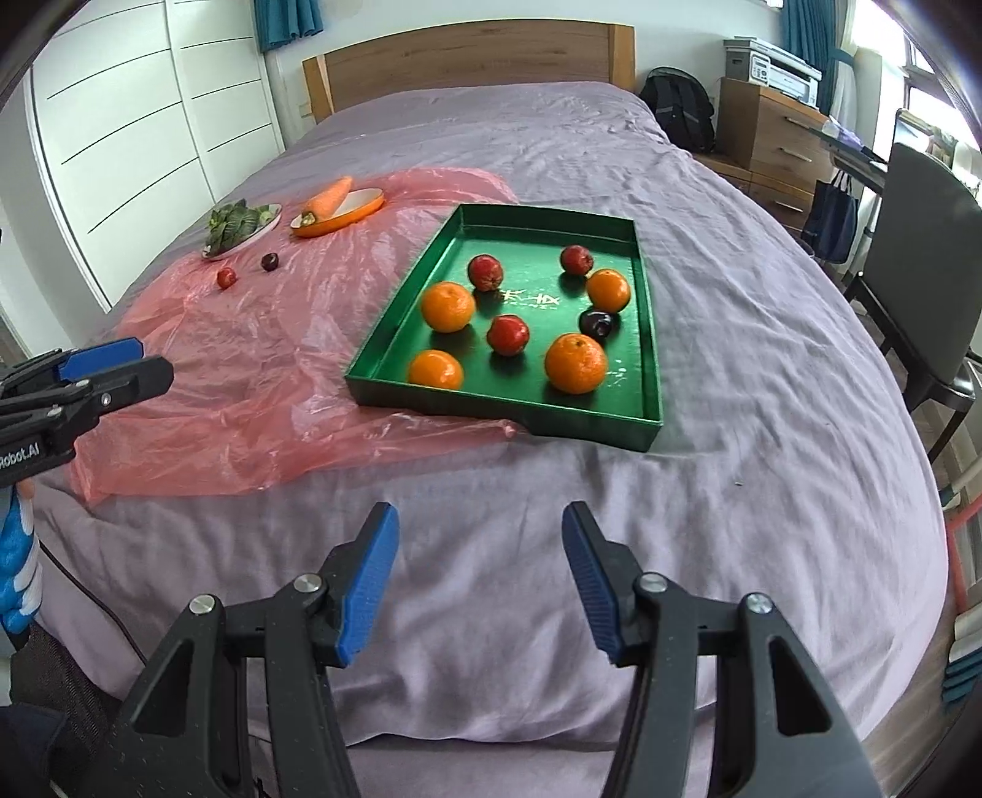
The wrinkled lilac sheet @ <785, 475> is at a depth of 19.1 cm.
The estimated width of the orange @ <574, 358> is 4.4 cm.
Looking at the dark purple fruit @ <595, 322> and the green tray, the one further back is the green tray.
